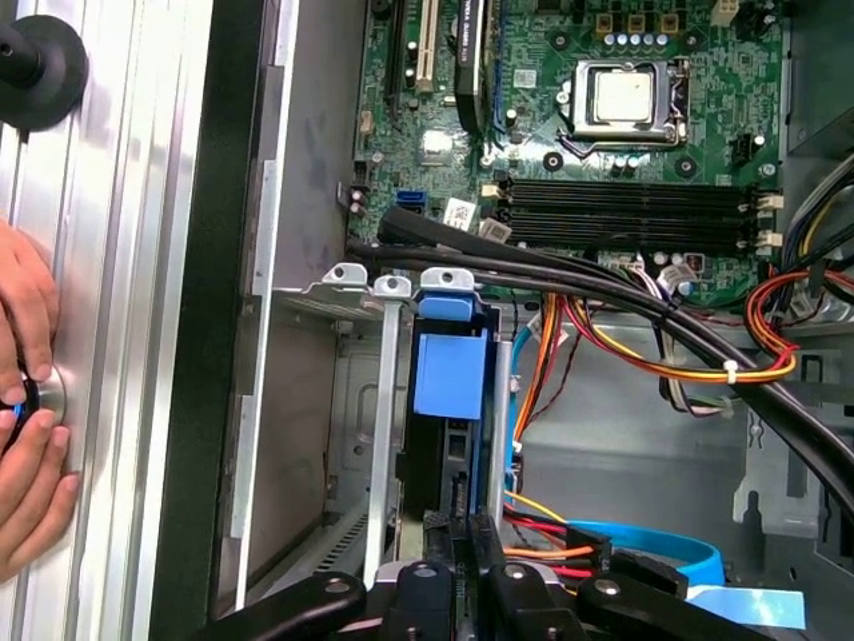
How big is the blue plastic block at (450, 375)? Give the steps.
True size ≈ 2.6 cm
Opposite edges: (447, 416), (453, 336)
Size in pixels = sqrt((453 - 447)^2 + (416 - 336)^2) = 80 px
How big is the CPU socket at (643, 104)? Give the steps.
True size ≈ 6.8 cm
Opposite edges: (567, 106), (687, 104)
Size in pixels = sqrt((687 - 567)^2 + (106 - 104)^2) = 120 px
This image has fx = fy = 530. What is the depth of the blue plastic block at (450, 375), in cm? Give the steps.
Distance from the camera = focal length * true size / size in pixels = 530 * 2.6 / 80 = 17.2 cm
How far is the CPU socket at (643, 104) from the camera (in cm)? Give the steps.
Distance from the camera = focal length * true size / size in pixels = 530 * 6.8 / 120 = 30.0 cm
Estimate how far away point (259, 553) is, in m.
0.215
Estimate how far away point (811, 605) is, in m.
0.245
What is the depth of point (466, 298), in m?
0.171
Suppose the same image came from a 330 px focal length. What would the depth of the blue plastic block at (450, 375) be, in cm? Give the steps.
Distance from the camera = focal length * true size / size in pixels = 330 * 2.6 / 80 = 10.7 cm
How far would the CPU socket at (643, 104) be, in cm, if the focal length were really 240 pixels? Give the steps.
Distance from the camera = focal length * true size / size in pixels = 240 * 6.8 / 120 = 13.6 cm
